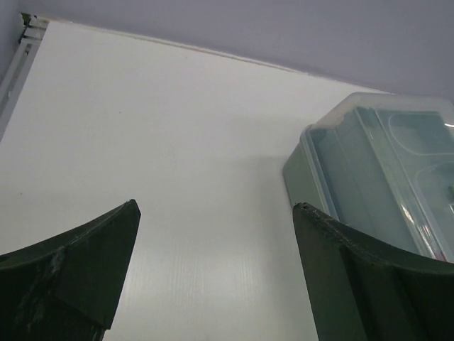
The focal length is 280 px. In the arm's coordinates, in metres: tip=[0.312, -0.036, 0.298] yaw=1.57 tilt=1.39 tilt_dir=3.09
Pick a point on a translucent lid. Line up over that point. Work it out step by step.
Translucent lid: pixel (406, 131)
Where the gripper would land: (168, 281)
Error right in the picture ~ 0.272 m
Error up in the picture ~ 0.170 m
Picture right, in the arm's axes = (cos(yaw), sin(yaw)) = (cos(1.57), sin(1.57)) = (0.001, 1.000)
Picture up, in the arm's axes = (-sin(yaw), cos(yaw)) = (-1.000, 0.001)
Move = error right * picture right + error up * picture up = 0.272 * (0.001, 1.000) + 0.170 * (-1.000, 0.001) = (-0.170, 0.272) m
Goal = tip + move = (0.312, -0.036) + (-0.170, 0.272) = (0.142, 0.236) m
Distance to move = sqrt((-0.170)**2 + 0.272**2) = 0.321 m
Lined up before moving (within 0.02 m)? 0.321 >= 0.02, so no
